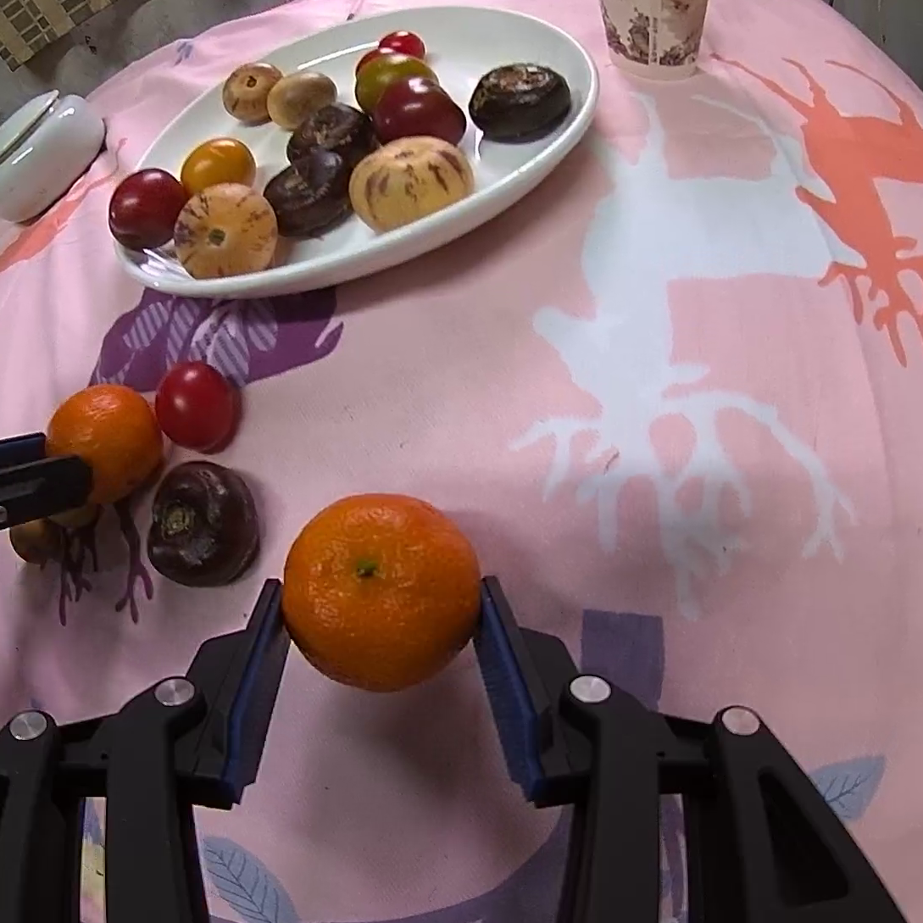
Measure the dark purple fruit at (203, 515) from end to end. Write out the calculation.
Actual size ≈ 4.1 cm
Edges: (203, 461), (203, 586)
Size in pixels = 586 - 461 = 125 px
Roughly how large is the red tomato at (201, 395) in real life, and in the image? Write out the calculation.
Actual size ≈ 3.1 cm
Edges: (181, 445), (214, 367)
Size in pixels = sqrt((214 - 181)^2 + (445 - 367)^2) = 85 px
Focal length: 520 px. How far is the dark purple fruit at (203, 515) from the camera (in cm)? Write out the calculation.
Distance = focal length * actual size / size in pixels = 520 * 4.1 / 125 = 17.1 cm
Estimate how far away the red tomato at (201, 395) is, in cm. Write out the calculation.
Distance = focal length * actual size / size in pixels = 520 * 3.1 / 85 = 19.0 cm
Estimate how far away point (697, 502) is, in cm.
12.9
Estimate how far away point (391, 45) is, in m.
0.23
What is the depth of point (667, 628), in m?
0.12
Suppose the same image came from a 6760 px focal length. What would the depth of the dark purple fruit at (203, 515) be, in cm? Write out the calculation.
Distance = focal length * actual size / size in pixels = 6760 * 4.1 / 125 = 221.7 cm
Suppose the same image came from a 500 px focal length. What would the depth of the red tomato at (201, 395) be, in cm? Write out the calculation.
Distance = focal length * actual size / size in pixels = 500 * 3.1 / 85 = 18.2 cm
